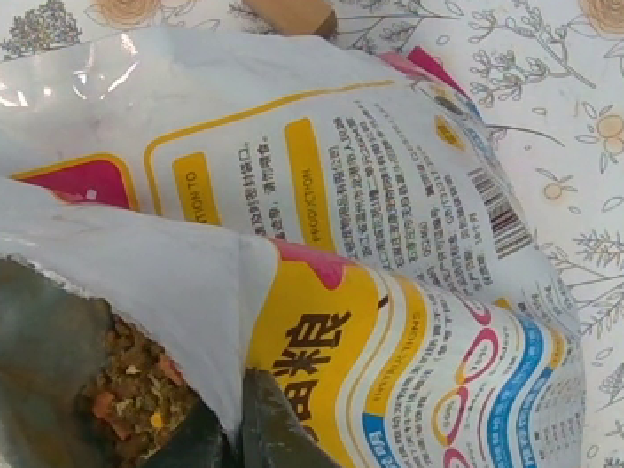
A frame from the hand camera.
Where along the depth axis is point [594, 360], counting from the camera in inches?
approx. 15.7 inches
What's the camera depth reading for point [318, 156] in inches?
approx. 7.9 inches
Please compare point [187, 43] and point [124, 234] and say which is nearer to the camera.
point [124, 234]
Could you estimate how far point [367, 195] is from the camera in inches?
approx. 8.1 inches
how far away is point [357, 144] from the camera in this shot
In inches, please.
approx. 8.1 inches
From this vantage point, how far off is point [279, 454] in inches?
approx. 3.9 inches
